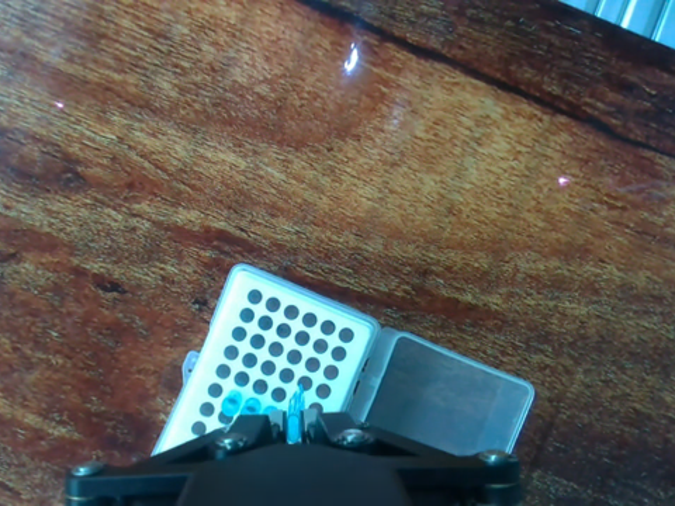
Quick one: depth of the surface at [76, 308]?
38.2 cm

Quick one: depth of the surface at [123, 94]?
38.8 cm

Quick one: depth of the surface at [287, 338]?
33.3 cm

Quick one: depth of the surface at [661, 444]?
40.5 cm

